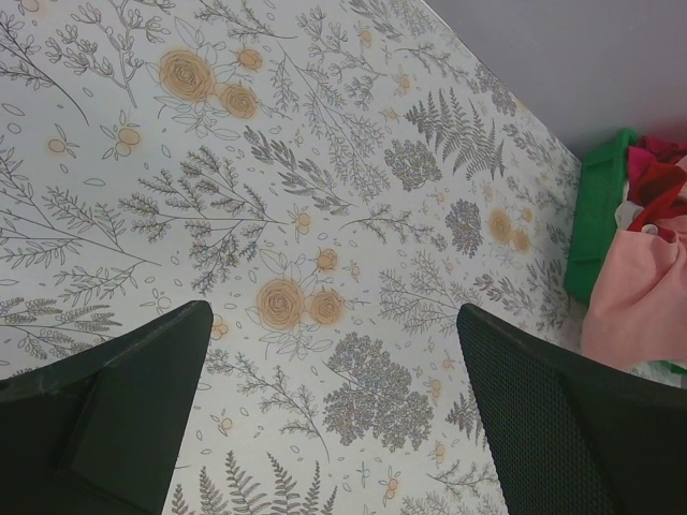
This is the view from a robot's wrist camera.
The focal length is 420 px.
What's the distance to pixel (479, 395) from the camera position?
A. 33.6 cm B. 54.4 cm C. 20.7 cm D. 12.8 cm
D. 12.8 cm

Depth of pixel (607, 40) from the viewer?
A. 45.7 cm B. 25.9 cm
A. 45.7 cm

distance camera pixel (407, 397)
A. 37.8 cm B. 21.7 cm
A. 37.8 cm

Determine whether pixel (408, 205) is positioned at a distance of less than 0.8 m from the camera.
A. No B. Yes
B. Yes

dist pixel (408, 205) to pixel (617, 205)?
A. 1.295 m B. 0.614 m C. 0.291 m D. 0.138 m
C. 0.291 m

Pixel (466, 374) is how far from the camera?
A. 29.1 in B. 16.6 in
B. 16.6 in

